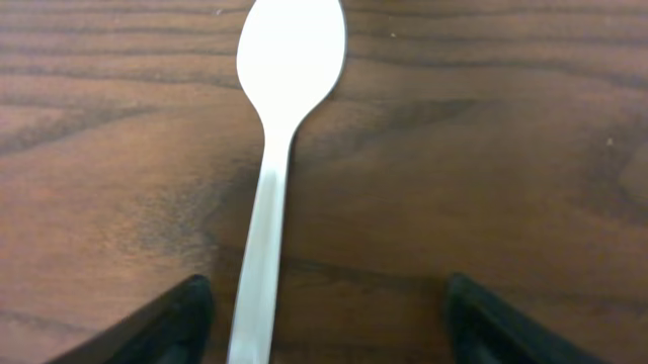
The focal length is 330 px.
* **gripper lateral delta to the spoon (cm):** left by 1
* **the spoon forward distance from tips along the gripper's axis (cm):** 6
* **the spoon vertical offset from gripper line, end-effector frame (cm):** up by 7
